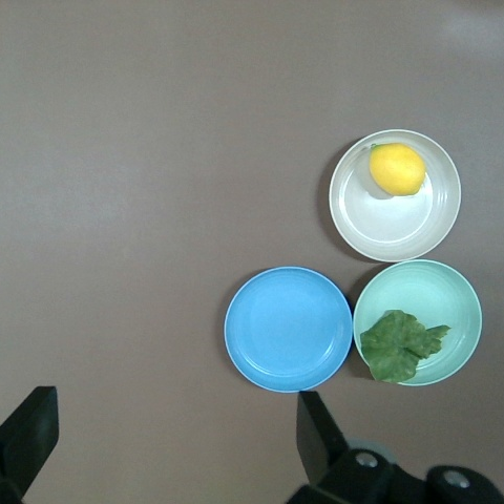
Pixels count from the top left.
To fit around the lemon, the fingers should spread 7.3 cm.
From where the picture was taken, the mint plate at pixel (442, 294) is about 63.3 cm away.
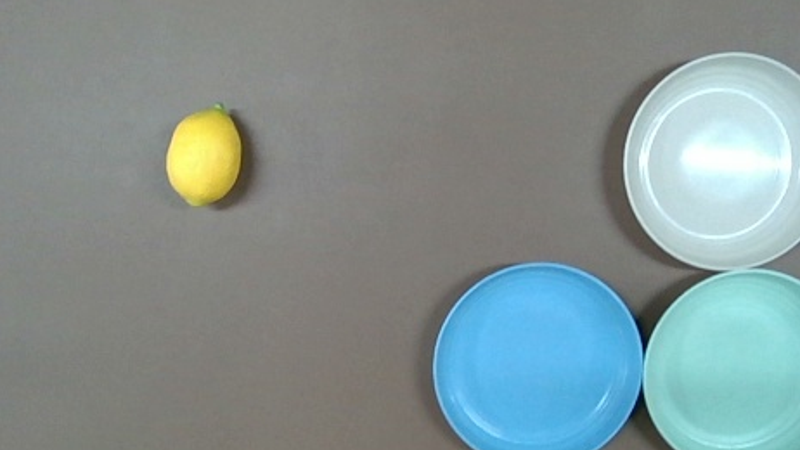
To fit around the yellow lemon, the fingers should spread 6.9 cm.
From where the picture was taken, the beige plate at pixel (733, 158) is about 62.8 cm away.
